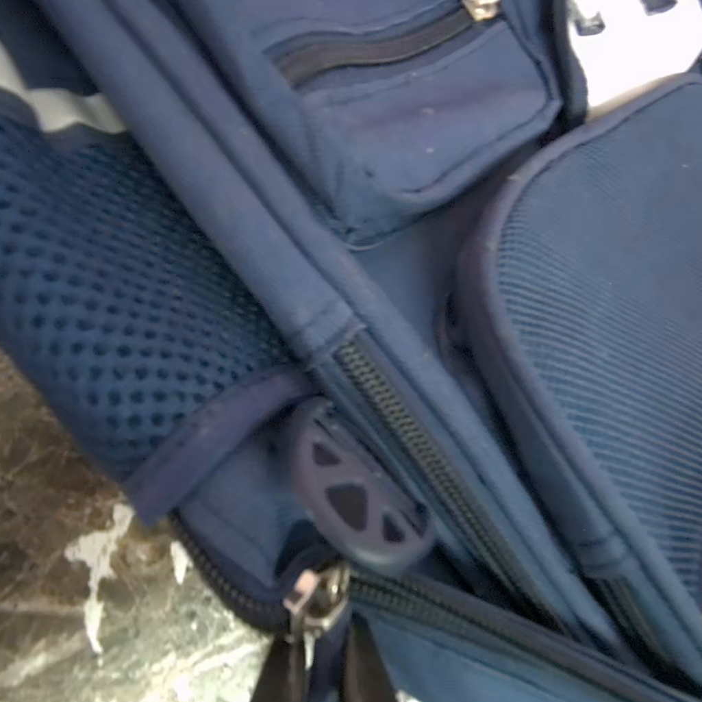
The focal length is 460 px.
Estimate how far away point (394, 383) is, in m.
0.09
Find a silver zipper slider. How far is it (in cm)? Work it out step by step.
Pixel: (318, 596)
Edges: (285, 607), (349, 594)
Span in pixels = √((349 − 285)² + (607 − 594)²) = 65 px
True span ≈ 1.2 cm
Distance = focal length × true span / span in pixels = 460 × 1.2 / 65 = 8.5 cm
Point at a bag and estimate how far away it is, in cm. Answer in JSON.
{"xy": [469, 345], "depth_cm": 9.8}
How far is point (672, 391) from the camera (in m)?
0.12
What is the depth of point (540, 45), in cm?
15.1
